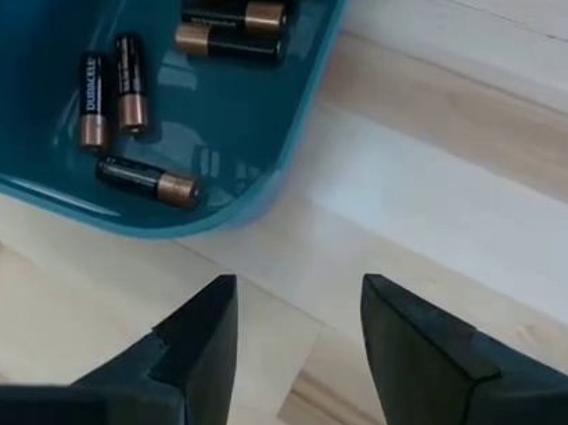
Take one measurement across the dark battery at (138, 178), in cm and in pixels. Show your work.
True size: about 4.9 cm
Edges: (97, 166), (198, 196)
Size in pixels = sqrt((198 - 97)^2 + (196 - 166)^2) = 105 px
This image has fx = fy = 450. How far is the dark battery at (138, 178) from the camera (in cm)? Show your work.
Depth = focal length * true size / size in pixels = 450 * 4.9 / 105 = 21.0 cm
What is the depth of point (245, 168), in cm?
20.2
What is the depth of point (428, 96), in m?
0.194
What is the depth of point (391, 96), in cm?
19.8
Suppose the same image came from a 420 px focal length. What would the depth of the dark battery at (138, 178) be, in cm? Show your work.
Depth = focal length * true size / size in pixels = 420 * 4.9 / 105 = 19.6 cm
